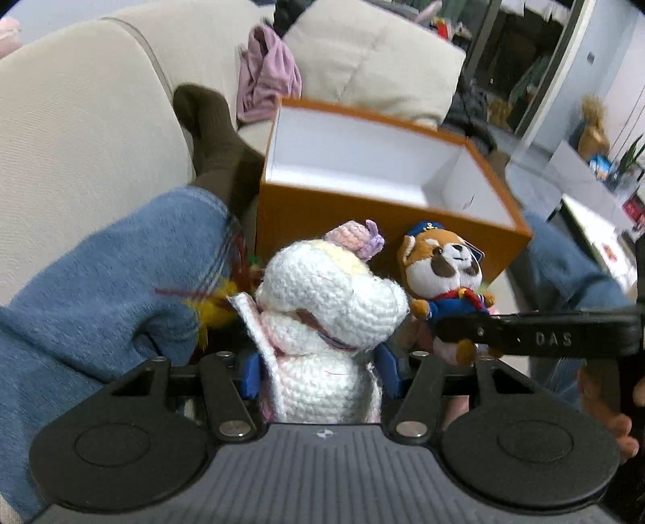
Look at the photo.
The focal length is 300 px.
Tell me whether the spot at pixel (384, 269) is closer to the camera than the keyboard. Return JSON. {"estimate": null}
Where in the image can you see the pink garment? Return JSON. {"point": [268, 77]}
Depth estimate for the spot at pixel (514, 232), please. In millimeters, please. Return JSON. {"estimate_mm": 292}
